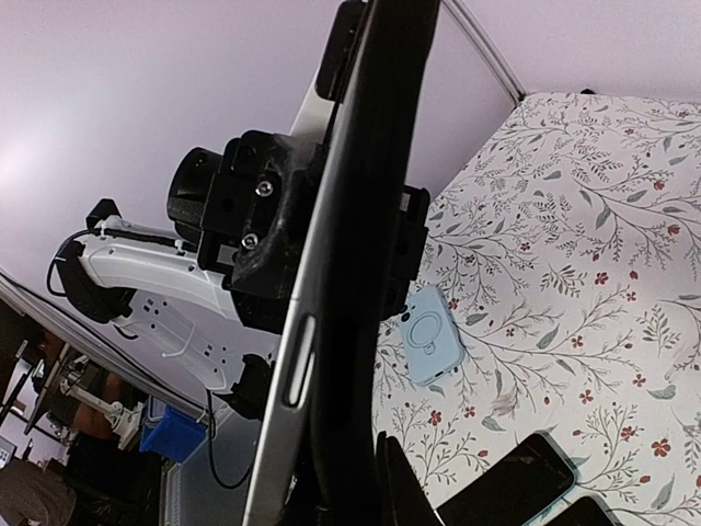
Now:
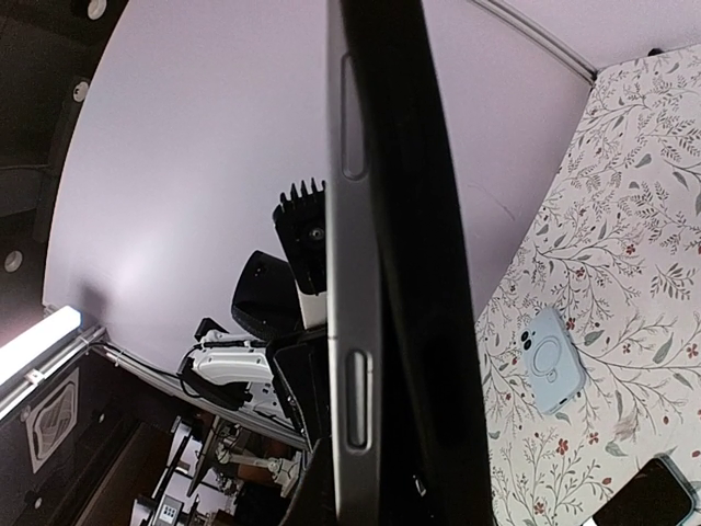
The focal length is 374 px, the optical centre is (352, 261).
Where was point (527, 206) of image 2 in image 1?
hidden
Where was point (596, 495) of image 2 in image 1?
[471, 467]
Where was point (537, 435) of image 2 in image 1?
[407, 405]
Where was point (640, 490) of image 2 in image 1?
[519, 463]
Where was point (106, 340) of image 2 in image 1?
out of view
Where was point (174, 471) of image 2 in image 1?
[9, 411]
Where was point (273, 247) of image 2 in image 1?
[165, 168]
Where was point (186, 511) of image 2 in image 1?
[19, 456]
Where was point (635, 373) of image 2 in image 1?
[517, 355]
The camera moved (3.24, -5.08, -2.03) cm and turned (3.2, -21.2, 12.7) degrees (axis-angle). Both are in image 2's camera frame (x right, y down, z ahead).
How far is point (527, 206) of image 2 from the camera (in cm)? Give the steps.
In image 1: hidden, so can't triangulate
Depth: about 69.6 cm
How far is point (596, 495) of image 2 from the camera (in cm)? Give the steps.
In image 1: (471, 467)
Lens distortion: too large to triangulate
Depth: about 26.7 cm
